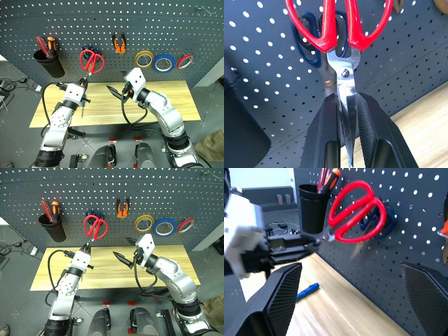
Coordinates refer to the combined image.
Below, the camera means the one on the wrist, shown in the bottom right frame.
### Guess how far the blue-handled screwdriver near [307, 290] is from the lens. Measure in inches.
17.0 inches

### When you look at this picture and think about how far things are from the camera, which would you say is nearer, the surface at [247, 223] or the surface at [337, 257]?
The surface at [247, 223]

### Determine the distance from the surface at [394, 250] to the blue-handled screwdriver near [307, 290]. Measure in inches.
10.8 inches

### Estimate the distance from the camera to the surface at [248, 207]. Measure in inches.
5.8 inches

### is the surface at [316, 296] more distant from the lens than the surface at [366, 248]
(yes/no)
Yes

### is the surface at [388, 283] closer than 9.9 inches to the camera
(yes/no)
No

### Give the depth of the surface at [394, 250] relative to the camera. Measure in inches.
11.6 inches

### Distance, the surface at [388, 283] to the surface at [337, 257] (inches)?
7.9 inches

